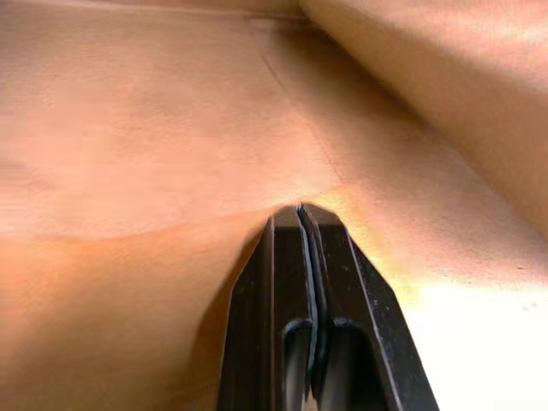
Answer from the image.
Determine the additional camera distance of the surface at x=182, y=93 over the surface at x=214, y=191. Answer in cm. 2.8
Can you see whether the surface at x=253, y=178 or the surface at x=245, y=93 is farther from the camera? surface at x=245, y=93
please estimate depth for the surface at x=170, y=186
Answer in cm. 10.4
Depth estimate for the surface at x=39, y=168, please. Answer in cm. 10.0
Let me know the depth of the surface at x=205, y=211. Answer in cm. 10.0
I'm wondering how far the surface at x=205, y=211 is from the surface at x=245, y=93. Answer in cm. 6.2
